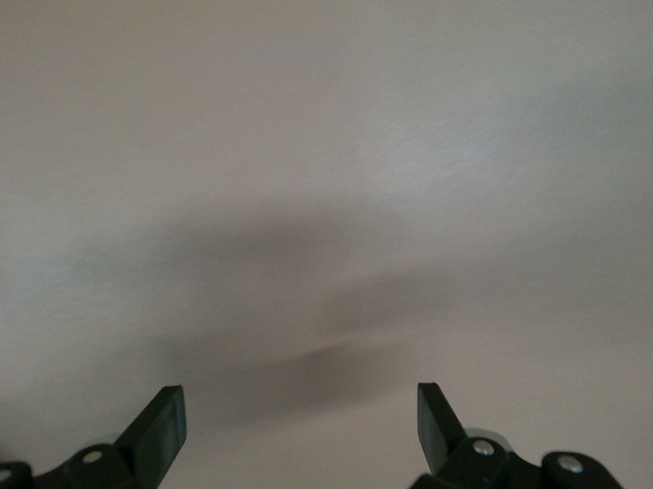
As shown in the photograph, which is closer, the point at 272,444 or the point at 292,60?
the point at 292,60

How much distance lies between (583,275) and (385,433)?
0.481 feet

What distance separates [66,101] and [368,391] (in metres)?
0.238

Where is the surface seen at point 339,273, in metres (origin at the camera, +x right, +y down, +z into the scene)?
(0.006, 0.016, 0.224)

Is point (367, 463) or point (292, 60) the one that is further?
point (367, 463)

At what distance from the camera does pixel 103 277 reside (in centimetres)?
22.7

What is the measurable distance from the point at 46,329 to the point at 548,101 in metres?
0.314

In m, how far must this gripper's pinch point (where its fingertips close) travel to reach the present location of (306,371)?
0.068

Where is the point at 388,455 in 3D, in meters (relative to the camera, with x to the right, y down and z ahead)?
(0.036, 0.126, 0.235)

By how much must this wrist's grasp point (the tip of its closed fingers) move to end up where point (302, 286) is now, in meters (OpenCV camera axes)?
(-0.004, -0.037, 0.062)

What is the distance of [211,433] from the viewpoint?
23.5 cm

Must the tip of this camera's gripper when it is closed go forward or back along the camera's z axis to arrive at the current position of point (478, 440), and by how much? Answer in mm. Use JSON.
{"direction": "back", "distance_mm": 57}

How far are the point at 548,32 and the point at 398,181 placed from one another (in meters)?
0.113

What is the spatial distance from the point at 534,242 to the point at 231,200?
0.172m

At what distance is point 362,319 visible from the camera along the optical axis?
227 millimetres

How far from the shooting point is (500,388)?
0.754ft

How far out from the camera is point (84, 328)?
0.230 m

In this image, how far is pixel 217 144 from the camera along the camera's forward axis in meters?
0.218

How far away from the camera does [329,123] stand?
0.709 ft

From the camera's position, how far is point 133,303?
22.8 centimetres

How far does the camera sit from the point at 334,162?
218 mm

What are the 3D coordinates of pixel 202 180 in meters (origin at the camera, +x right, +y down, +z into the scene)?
(-0.071, -0.037, 0.220)

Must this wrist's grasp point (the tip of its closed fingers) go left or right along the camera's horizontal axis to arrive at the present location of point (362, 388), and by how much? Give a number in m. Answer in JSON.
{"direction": "right", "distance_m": 0.031}

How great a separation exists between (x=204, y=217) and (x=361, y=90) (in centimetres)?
11.2
